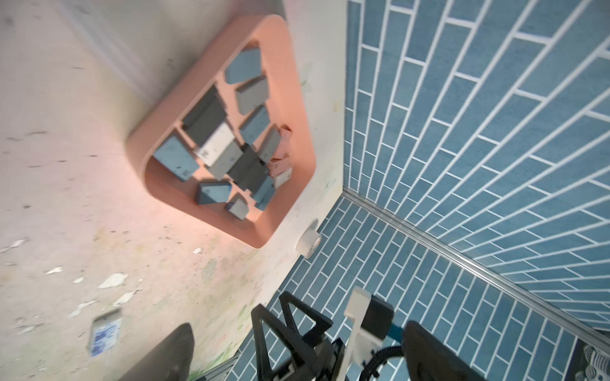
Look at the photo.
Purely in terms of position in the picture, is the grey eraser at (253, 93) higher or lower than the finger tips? higher
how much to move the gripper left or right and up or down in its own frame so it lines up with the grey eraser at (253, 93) left: 51 mm and up: 84 mm
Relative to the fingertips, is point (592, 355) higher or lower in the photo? lower
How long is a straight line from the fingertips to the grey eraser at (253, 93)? 228 mm
